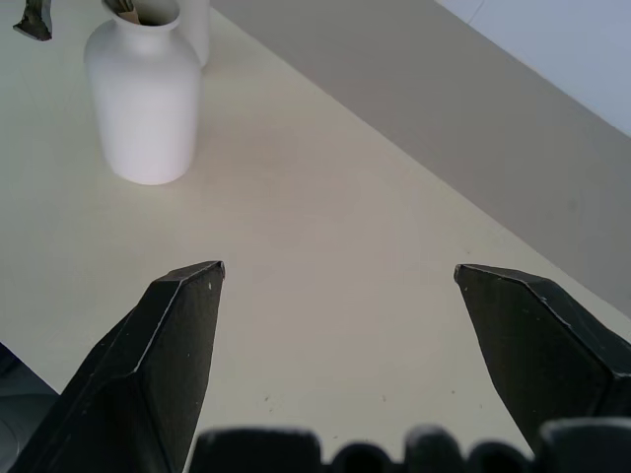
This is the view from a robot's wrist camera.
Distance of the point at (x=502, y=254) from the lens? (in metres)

0.41 metres

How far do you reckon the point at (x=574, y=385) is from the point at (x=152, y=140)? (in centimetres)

31 centimetres

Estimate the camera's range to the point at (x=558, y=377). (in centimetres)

7 centimetres

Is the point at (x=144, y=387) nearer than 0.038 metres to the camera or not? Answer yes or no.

No

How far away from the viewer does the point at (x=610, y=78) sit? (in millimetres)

578 millimetres

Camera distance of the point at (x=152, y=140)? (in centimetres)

30 centimetres

